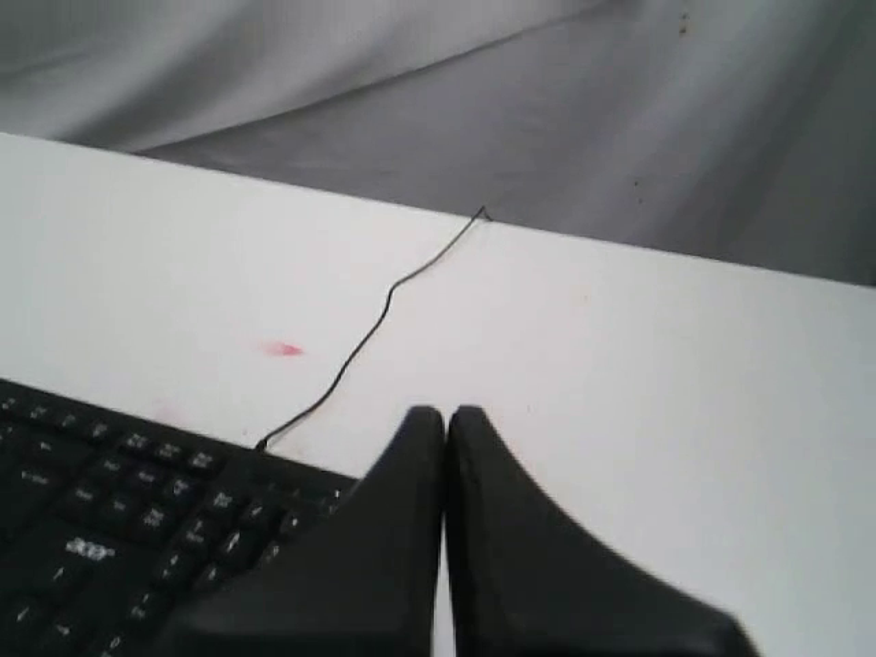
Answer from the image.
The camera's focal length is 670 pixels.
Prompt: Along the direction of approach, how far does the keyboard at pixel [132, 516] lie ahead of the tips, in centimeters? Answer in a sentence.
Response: To be level with the keyboard at pixel [132, 516], the gripper must still advance 15.4 cm.

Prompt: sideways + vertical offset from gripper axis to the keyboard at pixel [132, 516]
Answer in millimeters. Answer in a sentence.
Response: The gripper should go 137 mm to the left and 124 mm down.

